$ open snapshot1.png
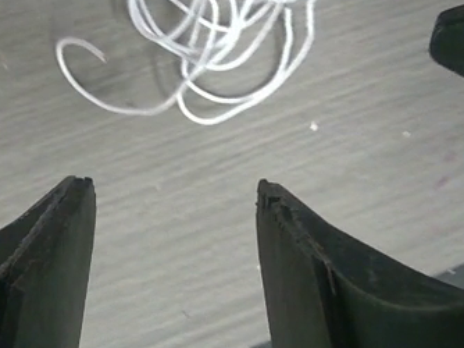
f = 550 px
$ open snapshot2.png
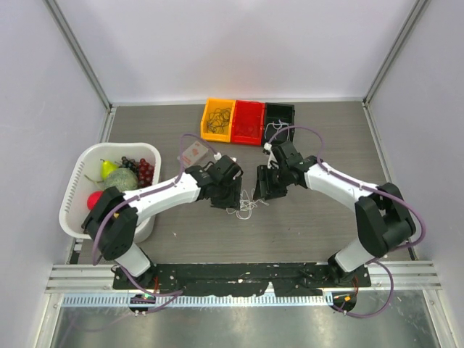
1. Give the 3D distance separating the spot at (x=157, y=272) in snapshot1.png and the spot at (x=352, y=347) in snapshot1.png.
about 0.186 m
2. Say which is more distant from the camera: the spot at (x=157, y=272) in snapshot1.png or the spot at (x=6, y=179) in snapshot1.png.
the spot at (x=157, y=272) in snapshot1.png
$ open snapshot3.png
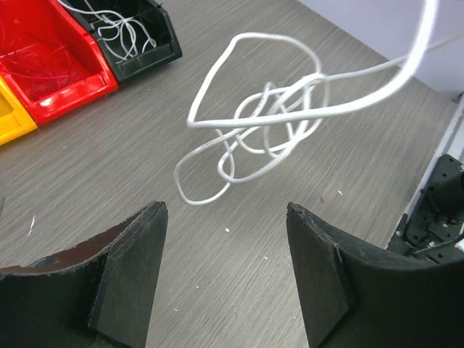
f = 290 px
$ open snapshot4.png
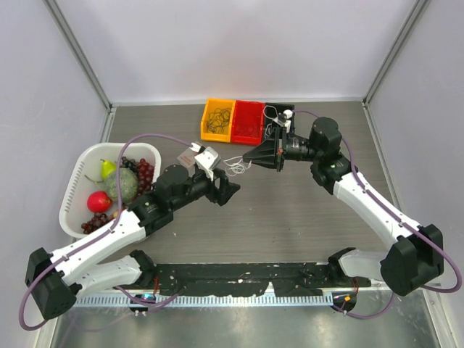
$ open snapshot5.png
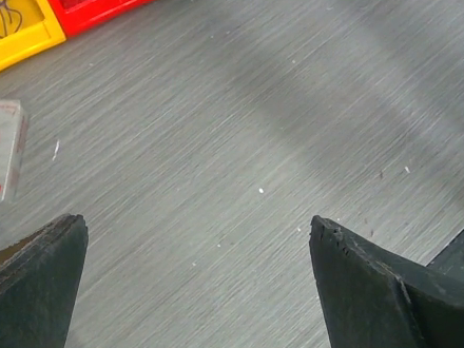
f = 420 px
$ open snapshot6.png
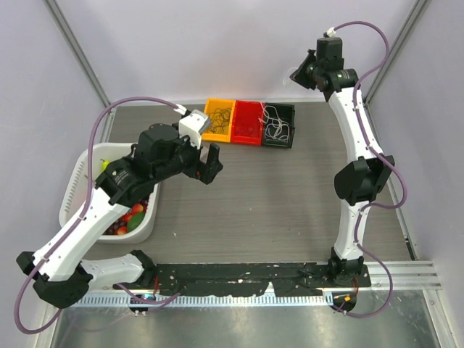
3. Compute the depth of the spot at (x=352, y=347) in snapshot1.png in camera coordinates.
about 0.071 m
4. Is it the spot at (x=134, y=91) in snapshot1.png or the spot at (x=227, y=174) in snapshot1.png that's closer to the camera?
the spot at (x=134, y=91) in snapshot1.png
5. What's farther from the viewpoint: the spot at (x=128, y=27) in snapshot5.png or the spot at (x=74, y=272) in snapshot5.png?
the spot at (x=128, y=27) in snapshot5.png
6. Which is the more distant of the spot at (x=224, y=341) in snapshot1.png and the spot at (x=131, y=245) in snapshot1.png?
the spot at (x=224, y=341) in snapshot1.png
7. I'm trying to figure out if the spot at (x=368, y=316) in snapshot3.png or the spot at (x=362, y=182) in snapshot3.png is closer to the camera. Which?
the spot at (x=368, y=316) in snapshot3.png
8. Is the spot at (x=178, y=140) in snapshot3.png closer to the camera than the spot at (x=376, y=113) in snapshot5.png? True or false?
true
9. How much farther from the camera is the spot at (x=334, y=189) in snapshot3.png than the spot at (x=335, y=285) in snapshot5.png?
0.315 m
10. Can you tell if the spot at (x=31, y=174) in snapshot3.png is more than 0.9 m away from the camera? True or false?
false
